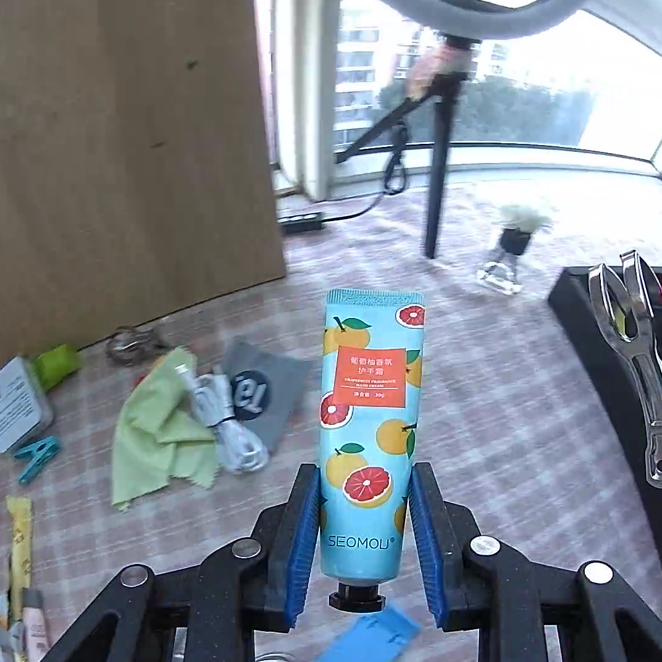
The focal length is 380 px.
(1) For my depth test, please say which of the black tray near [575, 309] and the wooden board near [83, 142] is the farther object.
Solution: black tray
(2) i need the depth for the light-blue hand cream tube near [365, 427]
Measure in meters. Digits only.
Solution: 0.11
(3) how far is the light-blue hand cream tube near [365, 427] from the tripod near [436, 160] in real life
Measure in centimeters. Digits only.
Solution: 30
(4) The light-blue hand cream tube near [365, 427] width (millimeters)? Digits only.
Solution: 29
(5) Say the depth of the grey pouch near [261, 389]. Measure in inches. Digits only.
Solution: 11
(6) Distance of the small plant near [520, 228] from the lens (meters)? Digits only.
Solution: 0.30
